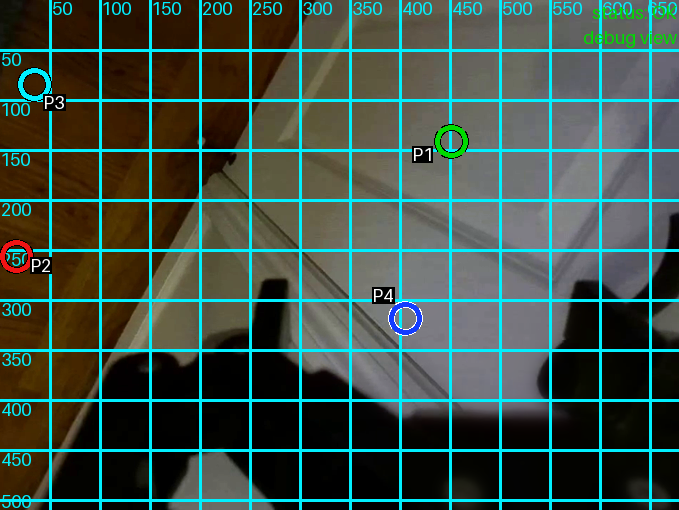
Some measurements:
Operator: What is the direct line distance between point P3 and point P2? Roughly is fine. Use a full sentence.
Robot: The real-world distance between point P3 and point P2 is approximately 33 centimetres.
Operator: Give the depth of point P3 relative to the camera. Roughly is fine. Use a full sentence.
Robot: The camera sees point P3 at a depth of 93 centimetres.
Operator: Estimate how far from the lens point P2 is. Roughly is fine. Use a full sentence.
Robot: The distance between the lens and point P2 is 102 centimetres.
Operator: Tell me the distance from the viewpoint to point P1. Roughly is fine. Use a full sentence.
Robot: From where the picture was taken, point P1 is about 52 centimetres away.
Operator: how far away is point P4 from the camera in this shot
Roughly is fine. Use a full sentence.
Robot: Point P4 sits 46 centimetres from the camera.
